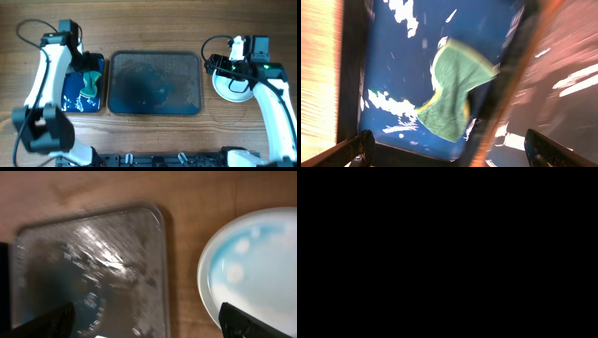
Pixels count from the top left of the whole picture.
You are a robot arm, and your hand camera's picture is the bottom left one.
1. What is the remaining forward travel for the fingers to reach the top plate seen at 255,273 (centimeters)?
Something like 11.6 cm.
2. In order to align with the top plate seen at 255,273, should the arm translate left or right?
Pretty sure it's right.
